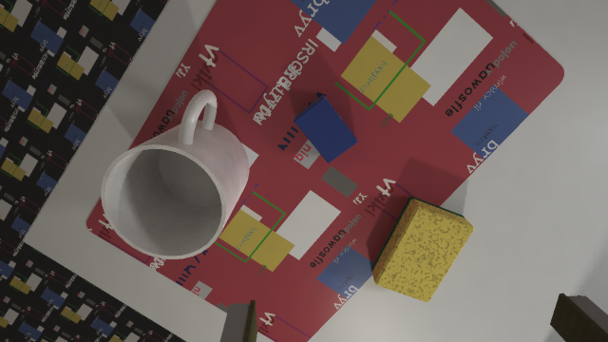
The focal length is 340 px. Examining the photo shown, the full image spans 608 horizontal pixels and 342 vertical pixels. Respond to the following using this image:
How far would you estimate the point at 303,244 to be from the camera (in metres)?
0.358

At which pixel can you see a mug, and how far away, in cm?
[175,187], 33.7 cm

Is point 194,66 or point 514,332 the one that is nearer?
point 194,66

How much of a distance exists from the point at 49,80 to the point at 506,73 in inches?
57.84

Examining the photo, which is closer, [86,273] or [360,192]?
[360,192]

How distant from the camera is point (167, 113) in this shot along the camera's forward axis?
12.47 inches

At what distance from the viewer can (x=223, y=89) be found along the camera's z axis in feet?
1.012

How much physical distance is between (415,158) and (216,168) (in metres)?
0.189

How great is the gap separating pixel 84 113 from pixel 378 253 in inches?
51.90

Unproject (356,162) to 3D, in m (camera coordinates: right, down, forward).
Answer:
(0.051, -0.008, 0.327)

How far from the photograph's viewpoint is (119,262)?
14.69 inches

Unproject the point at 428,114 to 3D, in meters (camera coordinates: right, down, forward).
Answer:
(0.115, -0.052, 0.310)

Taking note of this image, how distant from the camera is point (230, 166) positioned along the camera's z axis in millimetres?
271

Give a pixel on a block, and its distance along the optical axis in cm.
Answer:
(325, 129), 29.2 cm

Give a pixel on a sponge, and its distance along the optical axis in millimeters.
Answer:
[420, 249], 326 millimeters

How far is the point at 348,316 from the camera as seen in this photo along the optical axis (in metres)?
0.388

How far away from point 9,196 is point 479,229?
1.738 metres

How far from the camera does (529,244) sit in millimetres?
352

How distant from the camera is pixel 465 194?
33.6cm
